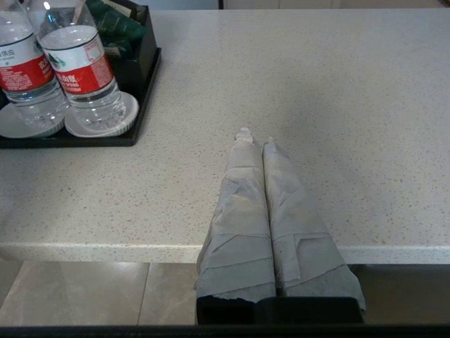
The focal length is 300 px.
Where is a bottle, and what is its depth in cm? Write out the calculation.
Pixel: (61, 19)
Opposite edges: (54, 70), (104, 51)
Size in pixels = sqrt((104 - 54)^2 + (70 - 51)^2) = 53 px
True size ≈ 5.7 cm
Depth = focal length * true size / size in pixels = 300 * 5.7 / 53 = 32.3 cm
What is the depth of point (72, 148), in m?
0.35
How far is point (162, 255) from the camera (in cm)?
28.4
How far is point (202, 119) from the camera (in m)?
0.39
